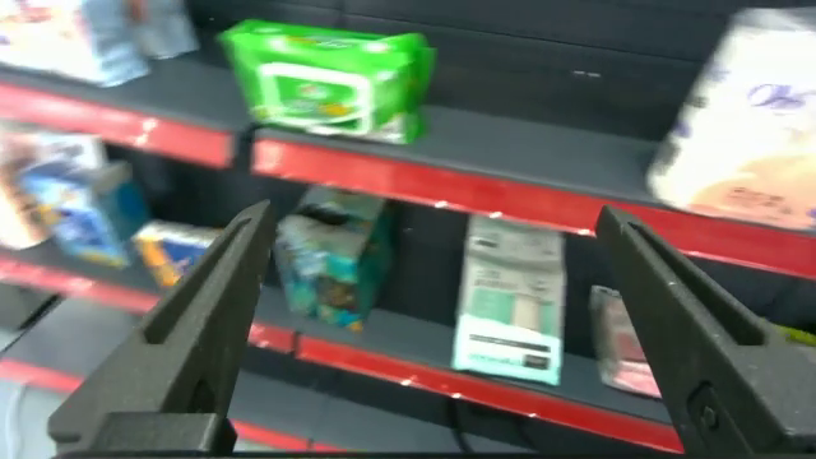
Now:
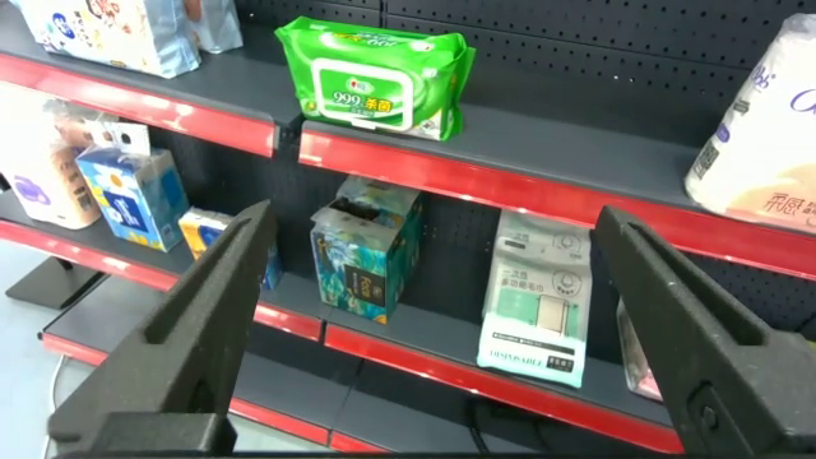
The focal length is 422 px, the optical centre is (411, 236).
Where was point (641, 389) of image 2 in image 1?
[617, 382]
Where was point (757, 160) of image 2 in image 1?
[717, 155]
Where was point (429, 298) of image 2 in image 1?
[403, 303]
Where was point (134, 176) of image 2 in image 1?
[89, 189]
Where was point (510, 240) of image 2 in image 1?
[482, 239]
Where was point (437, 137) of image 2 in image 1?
[398, 141]
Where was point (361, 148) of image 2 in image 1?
[321, 155]
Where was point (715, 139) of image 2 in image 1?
[677, 135]
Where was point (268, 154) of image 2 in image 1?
[223, 164]
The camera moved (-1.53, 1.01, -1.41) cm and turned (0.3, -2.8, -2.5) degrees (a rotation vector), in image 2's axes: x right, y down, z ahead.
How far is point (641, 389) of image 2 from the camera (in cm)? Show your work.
Match in image 1: (617, 382)
Lens distortion: small
Corrected for the turn = (617, 382) rotated by (-0.3, 2.8, 2.5) degrees = (637, 398)
Parallax in y = 398 - 389 = 9 px, too small to triangulate
Depth by eye ~ 68.1 cm
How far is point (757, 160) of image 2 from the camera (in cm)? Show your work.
Match in image 1: (717, 155)
Lens distortion: small
Corrected for the turn = (717, 155) rotated by (-0.3, 2.8, 2.5) degrees = (753, 169)
Parallax in y = 169 - 160 = 9 px, too small to triangulate
Depth by eye ~ 37.5 cm
